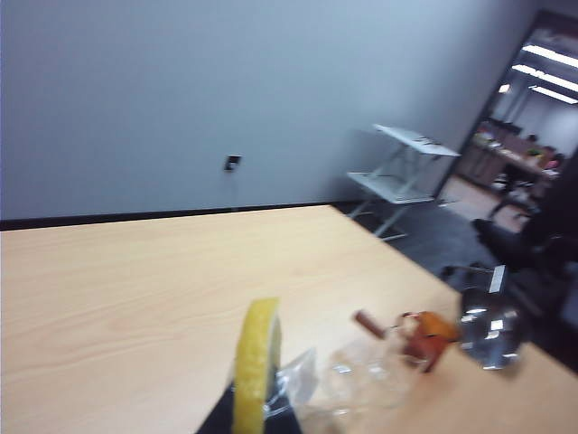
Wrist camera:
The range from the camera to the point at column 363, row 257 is 3 feet.
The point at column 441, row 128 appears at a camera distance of 13 feet.
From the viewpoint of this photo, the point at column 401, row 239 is 10 feet away.
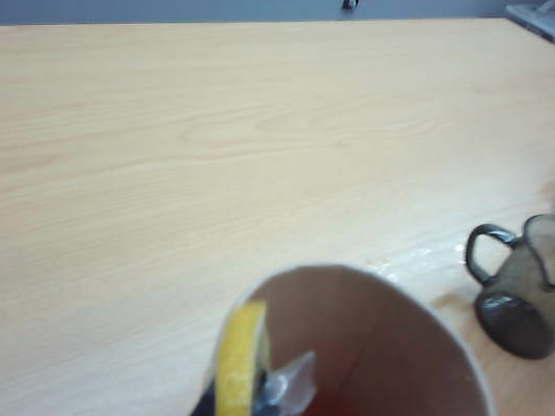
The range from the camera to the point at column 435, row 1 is 8 feet.
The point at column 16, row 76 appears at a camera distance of 1 foot.
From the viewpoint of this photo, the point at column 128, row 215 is 1 foot away.
